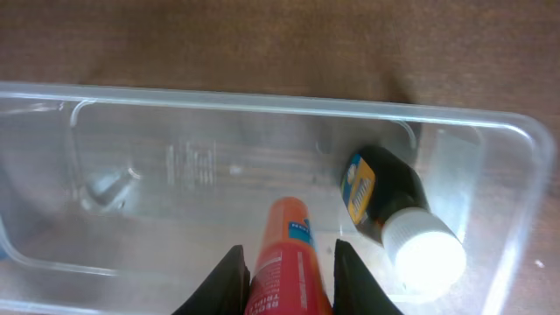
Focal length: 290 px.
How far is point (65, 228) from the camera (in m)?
0.270
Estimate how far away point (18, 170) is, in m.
0.256
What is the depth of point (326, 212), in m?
0.245
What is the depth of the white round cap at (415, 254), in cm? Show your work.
True size ≈ 2.9 cm
Opposite edges: (395, 271), (448, 229)
Size in pixels = sqrt((448 - 395)^2 + (271 - 229)^2) = 68 px
Depth = focal length * true size / size in pixels = 290 * 2.9 / 68 = 12.4 cm
